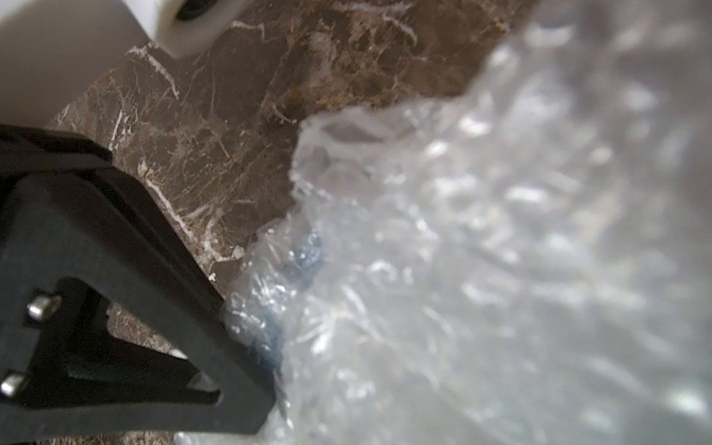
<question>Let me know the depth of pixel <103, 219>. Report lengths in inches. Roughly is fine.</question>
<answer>3 inches</answer>
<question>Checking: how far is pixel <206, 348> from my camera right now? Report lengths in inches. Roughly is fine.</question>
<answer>4 inches</answer>
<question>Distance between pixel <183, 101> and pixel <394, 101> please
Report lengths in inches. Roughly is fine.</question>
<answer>7 inches</answer>
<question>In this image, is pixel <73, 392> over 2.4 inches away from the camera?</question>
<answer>Yes</answer>
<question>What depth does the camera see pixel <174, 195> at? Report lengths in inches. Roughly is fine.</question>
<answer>10 inches</answer>
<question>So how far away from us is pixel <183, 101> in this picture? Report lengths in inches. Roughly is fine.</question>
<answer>11 inches</answer>
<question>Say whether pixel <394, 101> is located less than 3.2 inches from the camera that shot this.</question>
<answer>No</answer>
